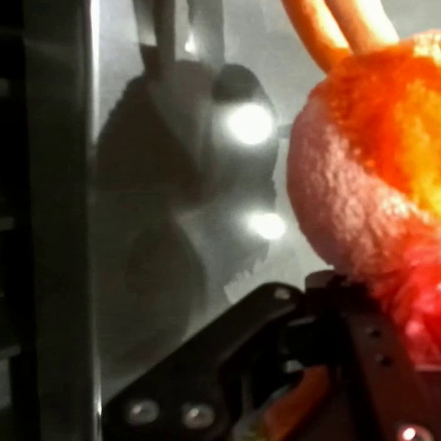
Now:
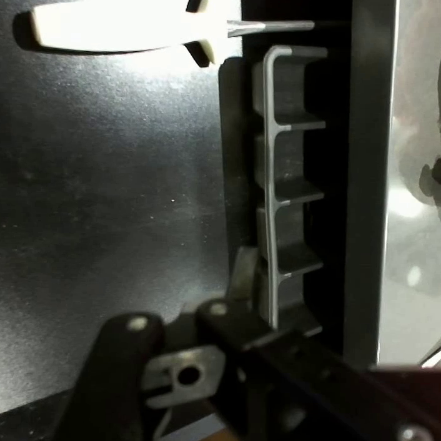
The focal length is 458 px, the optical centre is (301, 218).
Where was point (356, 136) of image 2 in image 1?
[35, 261]
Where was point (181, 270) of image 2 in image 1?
out of view
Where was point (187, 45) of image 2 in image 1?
out of view
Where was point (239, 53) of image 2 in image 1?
out of view
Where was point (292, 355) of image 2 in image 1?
on the gripper
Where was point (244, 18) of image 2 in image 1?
out of view
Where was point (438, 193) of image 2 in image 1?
hidden
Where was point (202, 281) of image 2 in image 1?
out of view
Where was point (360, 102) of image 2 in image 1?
[39, 195]
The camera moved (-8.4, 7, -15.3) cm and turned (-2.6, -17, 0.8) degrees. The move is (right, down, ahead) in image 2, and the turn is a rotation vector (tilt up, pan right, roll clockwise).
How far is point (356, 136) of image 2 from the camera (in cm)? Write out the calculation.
In image 1: (35, 261)
Lens distortion: small
Corrected for the turn = (35, 261) rotated by (2.6, 17, -0.8) degrees = (195, 239)
Disparity in x = 195 - 356 = -161 px
Pixels from centre = 195 - 301 = -106 px
Depth = (focal length * move right - pixels from centre * move ahead) / disparity = (458 * (-8.4) - (-106) * (-15.3)) / (-161) = (-3847.2 - 1621.8) / (-161) = -5469 / (-161) = 34.0 cm
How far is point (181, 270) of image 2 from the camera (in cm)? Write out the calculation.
In image 1: out of view, so can't triangulate
Depth by eye: about 38.6 cm
